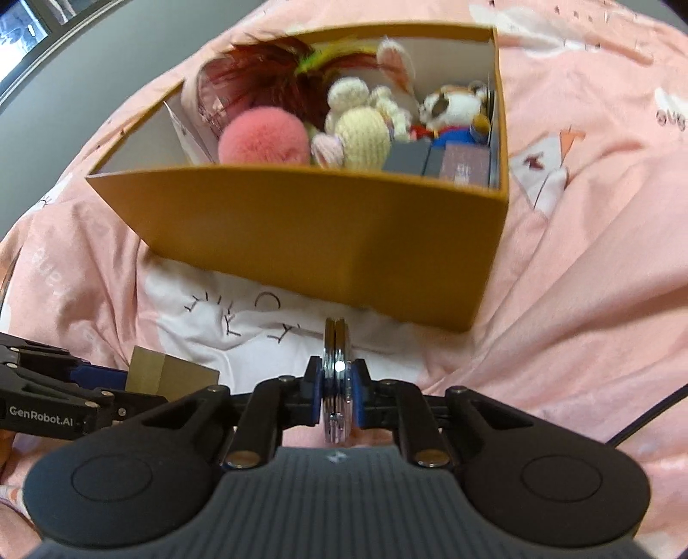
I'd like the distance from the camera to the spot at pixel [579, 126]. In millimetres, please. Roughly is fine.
201 mm
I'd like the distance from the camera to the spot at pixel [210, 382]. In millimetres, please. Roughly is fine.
232 mm
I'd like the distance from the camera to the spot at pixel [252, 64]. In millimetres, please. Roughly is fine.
247 mm
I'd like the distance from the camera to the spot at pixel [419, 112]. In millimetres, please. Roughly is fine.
227 mm
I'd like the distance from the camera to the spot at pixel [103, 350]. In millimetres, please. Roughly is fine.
228 mm
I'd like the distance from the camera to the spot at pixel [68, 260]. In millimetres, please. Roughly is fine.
221 mm
